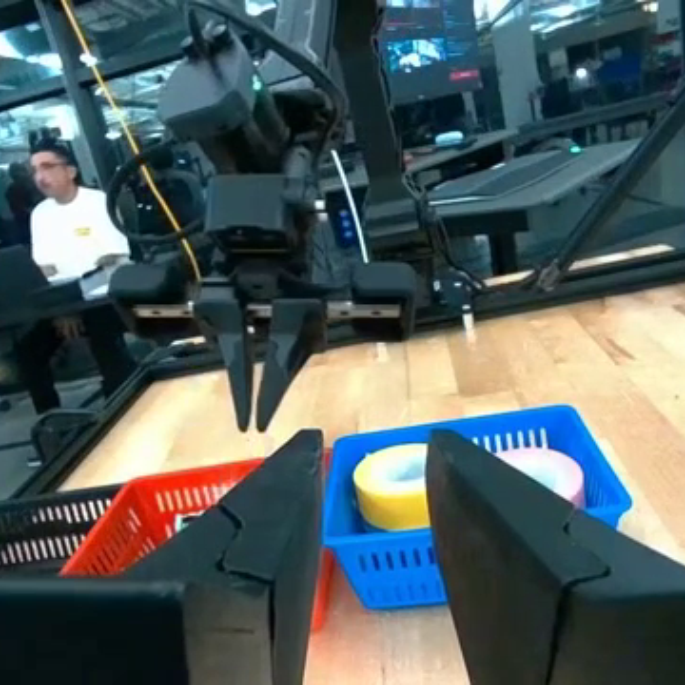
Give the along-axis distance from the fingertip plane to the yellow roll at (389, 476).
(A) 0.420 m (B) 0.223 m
B
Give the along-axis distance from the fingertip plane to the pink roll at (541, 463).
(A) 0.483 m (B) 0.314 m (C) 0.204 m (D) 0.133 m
C
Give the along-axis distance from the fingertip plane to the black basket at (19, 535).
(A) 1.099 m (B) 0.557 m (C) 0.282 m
C
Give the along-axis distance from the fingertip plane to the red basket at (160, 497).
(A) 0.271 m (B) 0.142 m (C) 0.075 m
A
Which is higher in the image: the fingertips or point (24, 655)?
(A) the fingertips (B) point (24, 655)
A
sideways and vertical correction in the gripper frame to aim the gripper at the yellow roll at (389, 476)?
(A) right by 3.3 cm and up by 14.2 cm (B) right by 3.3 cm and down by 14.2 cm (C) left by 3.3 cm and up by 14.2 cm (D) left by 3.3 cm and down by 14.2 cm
B
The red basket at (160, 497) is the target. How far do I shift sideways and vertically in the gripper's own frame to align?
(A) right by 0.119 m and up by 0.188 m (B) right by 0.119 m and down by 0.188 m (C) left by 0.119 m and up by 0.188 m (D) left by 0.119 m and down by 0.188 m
D
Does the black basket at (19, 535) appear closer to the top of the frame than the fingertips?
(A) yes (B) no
B
